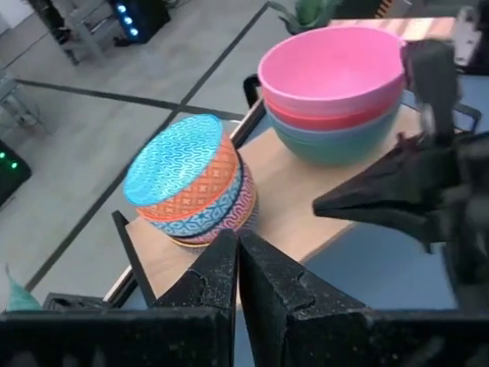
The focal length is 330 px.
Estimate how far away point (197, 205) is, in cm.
30.1
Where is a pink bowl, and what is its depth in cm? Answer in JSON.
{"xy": [331, 70], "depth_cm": 39.8}
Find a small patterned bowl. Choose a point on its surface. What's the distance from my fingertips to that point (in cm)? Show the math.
Where the fingertips would meet: pixel (235, 243), depth ≈ 11.0 cm
Small patterned bowl: pixel (184, 166), depth ≈ 33.7 cm
Forward = object depth − fingertip depth = 33.7 − 11.0 = 22.7 cm
Right of the fingertips ≈ -3.0 cm
Down from the fingertips ≈ -3.9 cm
Total distance = √(forward² + right² + down²) = √(22.7² + (-3.0)² + (-3.9)²) = 23.2 cm
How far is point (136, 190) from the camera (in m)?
0.34
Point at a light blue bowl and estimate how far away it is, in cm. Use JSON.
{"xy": [368, 130], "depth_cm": 34.1}
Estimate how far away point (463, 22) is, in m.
0.56
